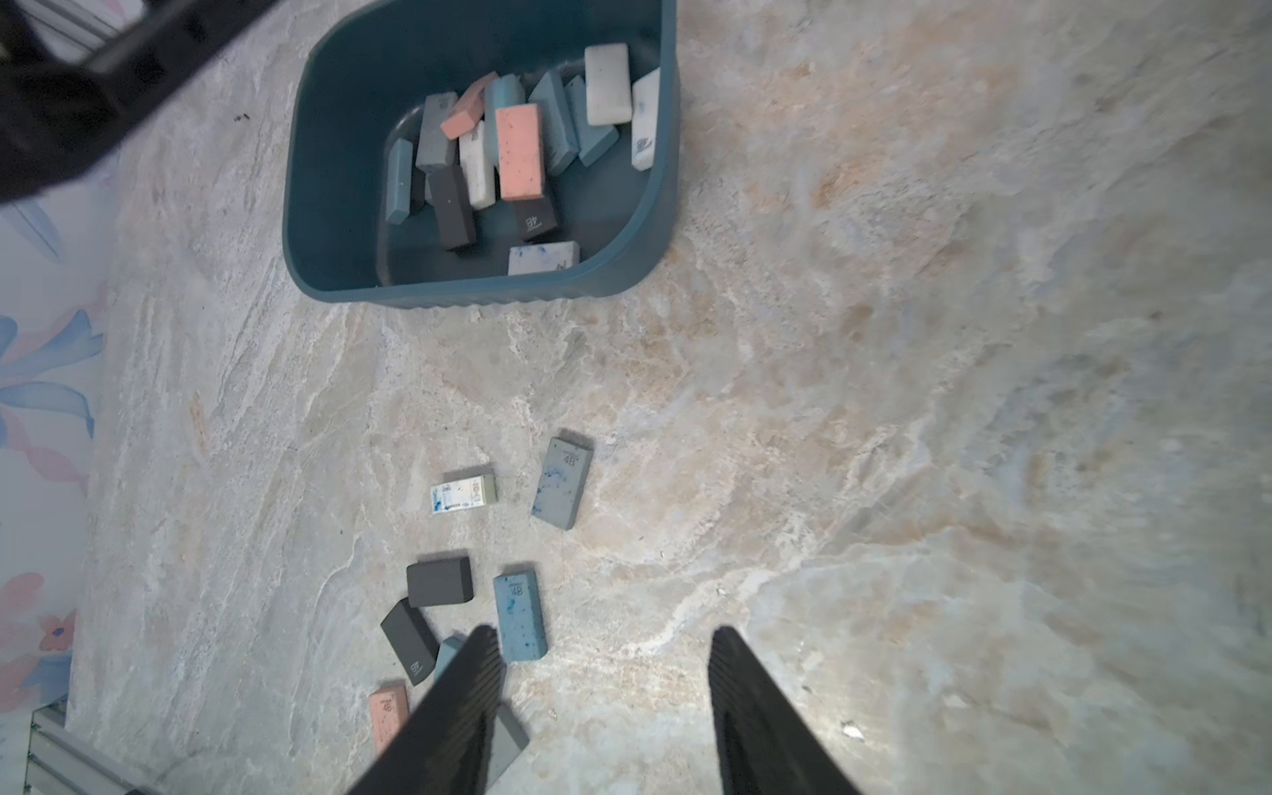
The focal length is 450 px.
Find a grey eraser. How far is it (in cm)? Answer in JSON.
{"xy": [567, 459], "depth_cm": 25.2}
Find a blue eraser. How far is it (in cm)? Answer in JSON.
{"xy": [598, 139], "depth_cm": 25.4}
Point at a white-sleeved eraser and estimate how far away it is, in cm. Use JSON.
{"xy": [646, 87], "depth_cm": 24.3}
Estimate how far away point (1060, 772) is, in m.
0.17
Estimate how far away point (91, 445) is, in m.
0.49
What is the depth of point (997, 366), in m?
0.19
